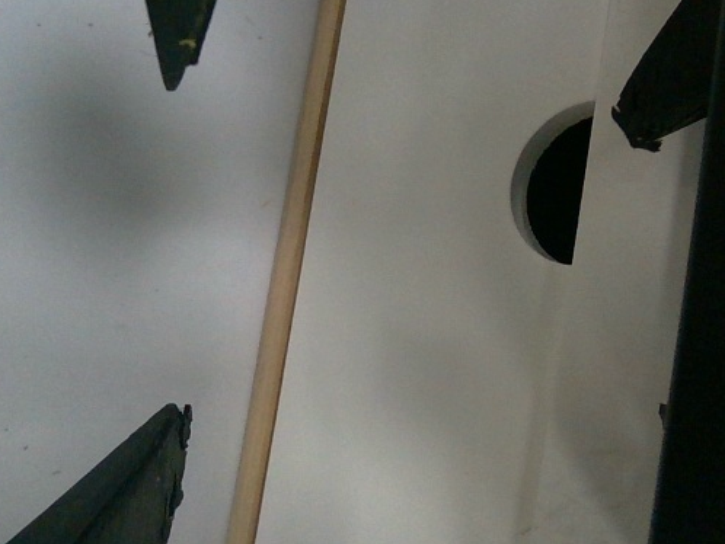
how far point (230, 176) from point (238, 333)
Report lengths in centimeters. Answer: 5.3 centimeters
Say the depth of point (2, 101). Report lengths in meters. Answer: 0.158 meters
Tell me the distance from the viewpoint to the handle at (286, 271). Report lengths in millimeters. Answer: 204 millimeters
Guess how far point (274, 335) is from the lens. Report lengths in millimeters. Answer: 204 millimeters
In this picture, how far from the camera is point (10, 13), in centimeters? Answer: 15.7 centimeters
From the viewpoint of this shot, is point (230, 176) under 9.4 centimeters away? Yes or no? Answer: No
